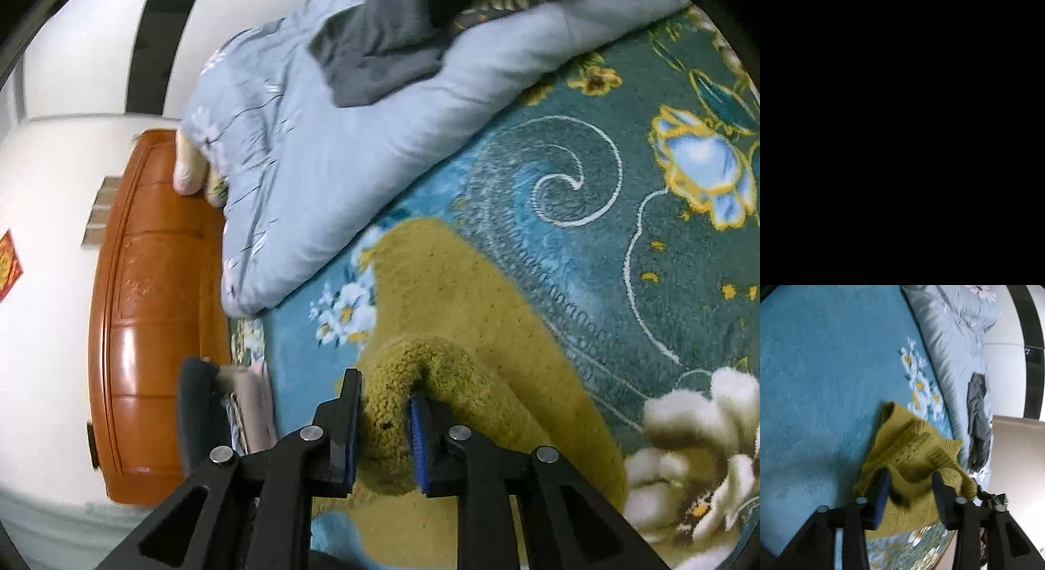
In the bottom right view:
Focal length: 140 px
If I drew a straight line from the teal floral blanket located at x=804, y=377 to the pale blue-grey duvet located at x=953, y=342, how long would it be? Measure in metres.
0.362 m.
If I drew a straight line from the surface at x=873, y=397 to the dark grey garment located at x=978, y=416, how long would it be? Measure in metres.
0.435 m.
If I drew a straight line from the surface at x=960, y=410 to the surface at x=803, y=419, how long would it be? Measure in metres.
0.386 m.
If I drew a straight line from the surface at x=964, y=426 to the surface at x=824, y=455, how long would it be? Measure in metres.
0.407 m.
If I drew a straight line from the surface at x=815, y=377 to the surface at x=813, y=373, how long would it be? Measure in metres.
0.005 m.
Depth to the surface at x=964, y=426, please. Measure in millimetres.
413 mm.
